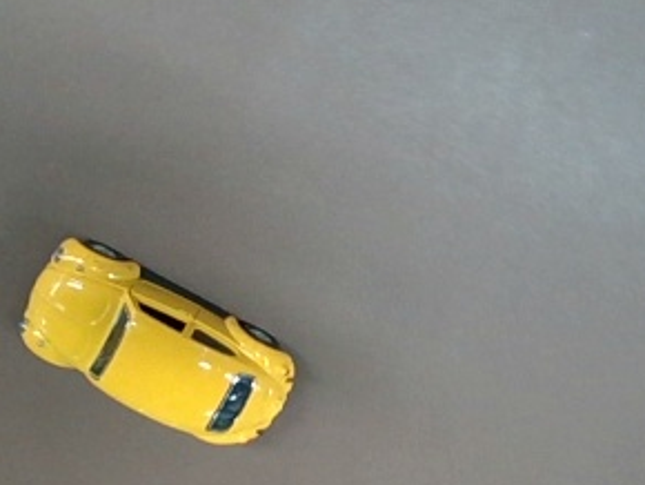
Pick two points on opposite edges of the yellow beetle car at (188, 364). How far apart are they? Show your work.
Physical size ≈ 10.0 cm
Endpoints: (36, 281), (278, 413)
Size in pixels = √((278 − 36)² + (413 − 281)²) = 276 px
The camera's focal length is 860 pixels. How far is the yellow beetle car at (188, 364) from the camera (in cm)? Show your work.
Distance from the camera = focal length × physical size ÷ size in pixels = 860 × 10.0 ÷ 276 = 31.2 cm
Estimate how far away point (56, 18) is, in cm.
31.8
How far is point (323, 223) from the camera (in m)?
0.334
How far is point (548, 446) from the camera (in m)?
0.352
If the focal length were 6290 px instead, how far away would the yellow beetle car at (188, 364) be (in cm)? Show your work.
Distance from the camera = focal length × physical size ÷ size in pixels = 6290 × 10.0 ÷ 276 = 227.9 cm
